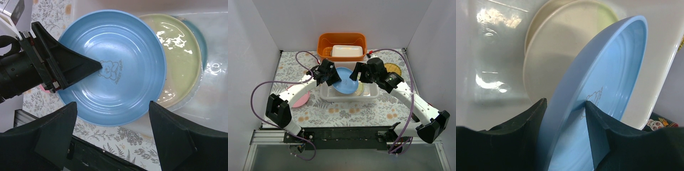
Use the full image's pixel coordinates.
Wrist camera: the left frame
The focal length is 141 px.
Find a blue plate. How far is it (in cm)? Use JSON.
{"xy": [114, 67], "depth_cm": 25.9}
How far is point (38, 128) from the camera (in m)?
0.078
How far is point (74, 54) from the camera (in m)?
0.229
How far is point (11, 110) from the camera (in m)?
0.689
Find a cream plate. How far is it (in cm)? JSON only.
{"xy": [181, 61], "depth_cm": 27.9}
